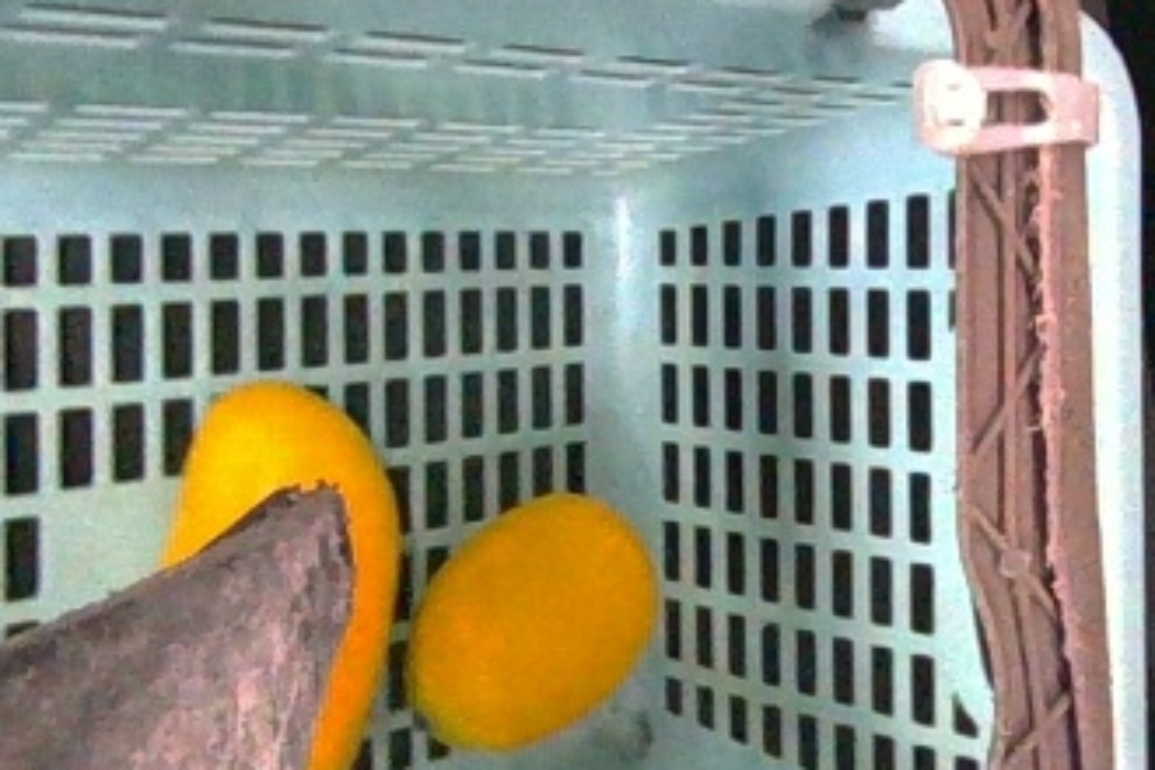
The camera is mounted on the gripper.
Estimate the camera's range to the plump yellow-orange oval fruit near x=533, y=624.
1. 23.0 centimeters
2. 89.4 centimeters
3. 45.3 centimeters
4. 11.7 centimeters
3. 45.3 centimeters

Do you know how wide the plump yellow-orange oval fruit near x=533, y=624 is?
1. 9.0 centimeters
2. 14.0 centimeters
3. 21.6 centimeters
1. 9.0 centimeters

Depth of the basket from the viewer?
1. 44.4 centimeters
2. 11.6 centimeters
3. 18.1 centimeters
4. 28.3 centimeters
1. 44.4 centimeters

